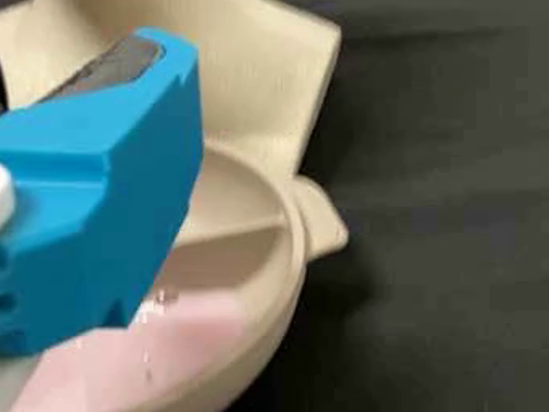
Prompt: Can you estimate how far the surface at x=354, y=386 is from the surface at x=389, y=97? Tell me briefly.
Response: Close to 22.7 cm.

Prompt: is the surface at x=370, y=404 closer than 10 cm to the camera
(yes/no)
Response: no

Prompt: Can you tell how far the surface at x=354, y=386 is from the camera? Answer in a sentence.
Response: Its depth is about 28.3 cm.

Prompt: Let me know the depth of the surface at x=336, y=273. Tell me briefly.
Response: 33.1 cm.

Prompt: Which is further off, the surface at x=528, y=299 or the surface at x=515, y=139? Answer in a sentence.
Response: The surface at x=515, y=139 is further.

